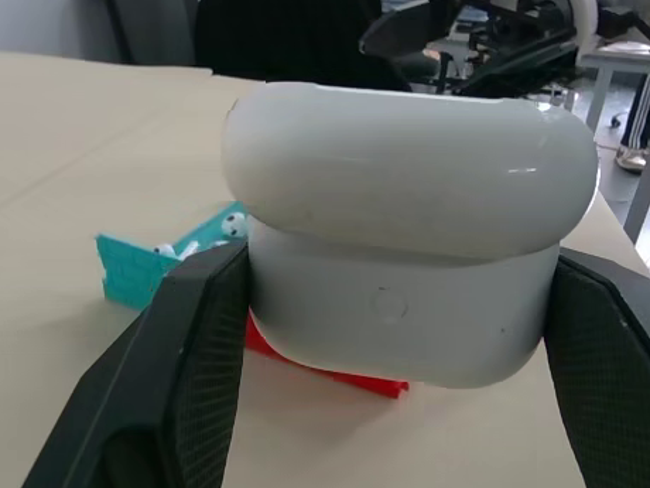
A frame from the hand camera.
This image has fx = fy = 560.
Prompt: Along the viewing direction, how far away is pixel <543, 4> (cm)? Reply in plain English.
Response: About 30.1cm from the camera.

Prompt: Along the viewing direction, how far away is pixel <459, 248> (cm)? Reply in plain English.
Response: About 8.0cm from the camera.

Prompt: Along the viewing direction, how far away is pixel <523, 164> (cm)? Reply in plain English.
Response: About 7.3cm from the camera.

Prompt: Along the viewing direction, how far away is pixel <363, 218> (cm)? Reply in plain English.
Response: About 8.0cm from the camera.

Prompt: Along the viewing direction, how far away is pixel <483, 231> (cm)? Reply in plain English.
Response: About 7.6cm from the camera.

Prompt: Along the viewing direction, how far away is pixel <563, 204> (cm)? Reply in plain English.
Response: About 7.5cm from the camera.

